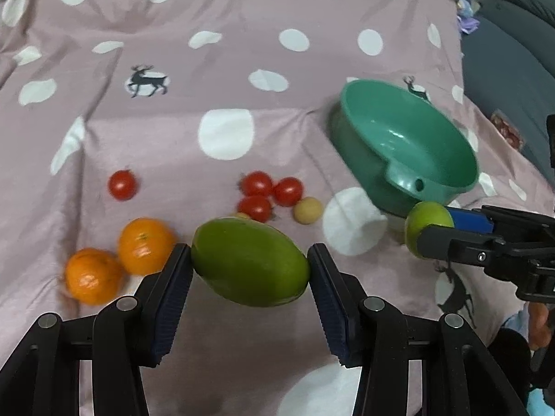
**Question:** Is the green bowl at (404, 151) neither right of the centre nor in the exact middle of the photo?
**Answer:** no

**Question:** When handing tools across in bottom-to-top image order, which of the cherry tomato at (288, 193) or the green fruit at (249, 263) passes over last?
**Answer:** the cherry tomato

